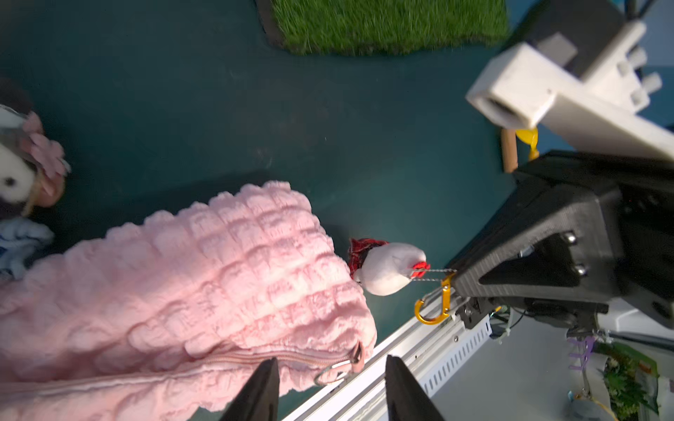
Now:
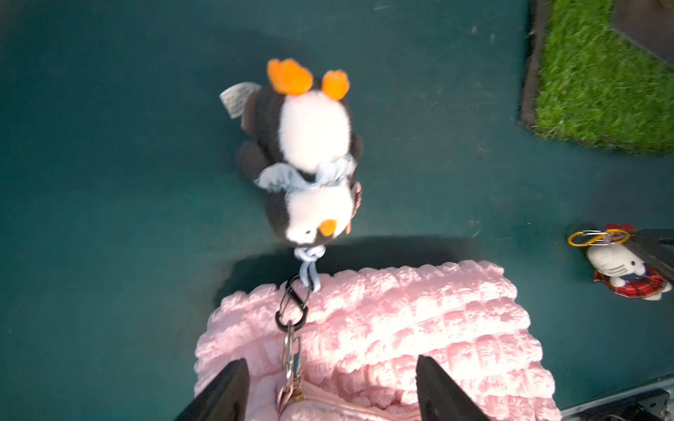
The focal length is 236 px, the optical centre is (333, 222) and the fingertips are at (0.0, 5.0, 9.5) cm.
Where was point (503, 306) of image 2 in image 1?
[276, 213]
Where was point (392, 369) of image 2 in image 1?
[159, 323]
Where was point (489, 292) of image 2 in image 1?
[260, 206]
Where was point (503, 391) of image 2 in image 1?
[295, 294]
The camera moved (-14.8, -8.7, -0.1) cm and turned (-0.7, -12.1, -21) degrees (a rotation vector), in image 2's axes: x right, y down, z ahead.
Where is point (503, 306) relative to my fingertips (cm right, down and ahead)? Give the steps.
Same point in image 1: (276, 213)
Lens distortion: small
Corrected for the turn = (276, 213) rotated by (0.7, 12.1, 21) degrees = (333, 200)
Disparity in x = 333 - 503 = -170 px
Pixels from centre = 333 - 333 = 0 px
Depth = (focal length * move right - pixels from centre * move ahead) / disparity = (236 * (-14.8) - 0 * (-0.1)) / (-170) = (-3492.8 - 0) / (-170) = -3492.8 / (-170) = 20.5 cm
Right of the camera ≈ 14.8 cm
Down from the camera ≈ 6.7 cm
From the fingertips = (right, down, depth) - fingertips = (14.8, 6.7, 20.5) - (0.0, 5.0, 9.5) = (14.8, 1.7, 11.0) cm
Would the fingertips close on that exact spot? no
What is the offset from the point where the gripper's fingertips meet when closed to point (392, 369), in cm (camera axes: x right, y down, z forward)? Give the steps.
Same point in image 1: (159, 323)
Lens distortion: small
Corrected for the turn = (159, 323) rotated by (0.7, 12.1, 21) degrees = (206, 255)
Disparity in x = 206 - 392 = -186 px
Pixels from centre = 206 - 333 = -127 px
Depth = (focal length * move right - pixels from centre * move ahead) / disparity = (236 * (-14.8) - (-127) * (-0.1)) / (-186) = (-3492.8 - 12.7) / (-186) = -3505.5 / (-186) = 18.8 cm
Right of the camera ≈ 4.8 cm
Down from the camera ≈ 10.9 cm
From the fingertips = (right, down, depth) - fingertips = (4.8, 10.9, 18.8) - (0.0, 5.0, 9.5) = (4.8, 5.9, 9.3) cm
Would the fingertips close on that exact spot? no
